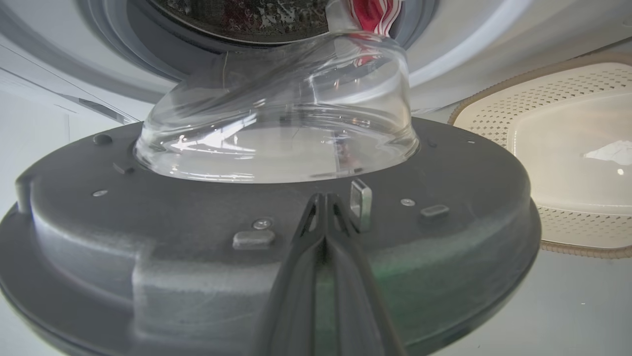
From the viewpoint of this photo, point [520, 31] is 0.238 metres away.
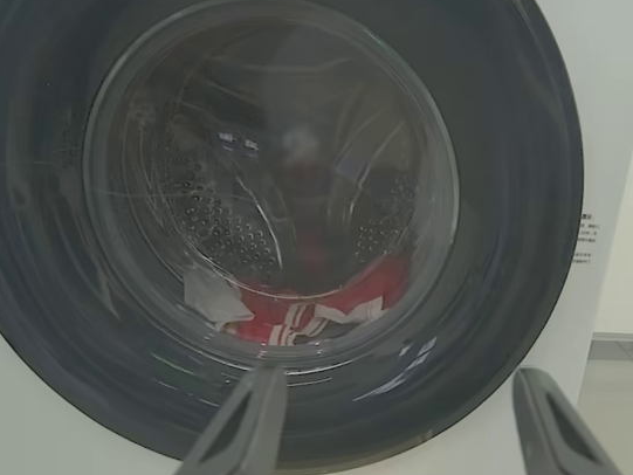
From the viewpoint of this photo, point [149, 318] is 0.513 metres away.
